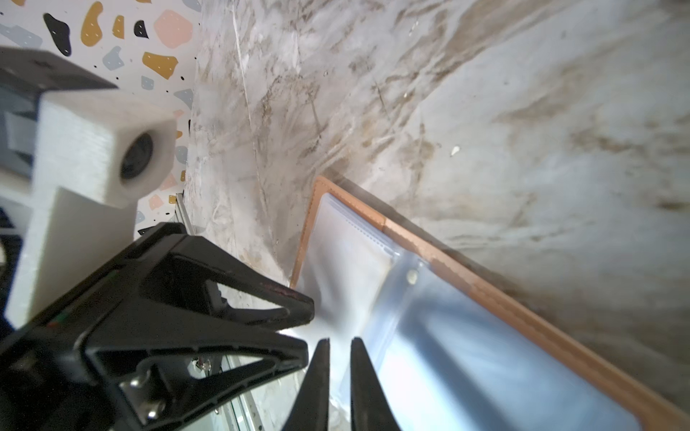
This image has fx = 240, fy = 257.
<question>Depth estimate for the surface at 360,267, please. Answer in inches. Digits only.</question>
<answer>4.7</answer>
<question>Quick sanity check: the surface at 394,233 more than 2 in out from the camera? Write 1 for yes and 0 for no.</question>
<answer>1</answer>
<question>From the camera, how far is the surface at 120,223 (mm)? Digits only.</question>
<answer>115</answer>
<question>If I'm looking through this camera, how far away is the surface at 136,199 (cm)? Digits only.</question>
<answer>9.2</answer>
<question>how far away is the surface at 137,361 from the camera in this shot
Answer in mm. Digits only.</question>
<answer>92</answer>
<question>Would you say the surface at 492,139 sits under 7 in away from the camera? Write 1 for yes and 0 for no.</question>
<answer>1</answer>
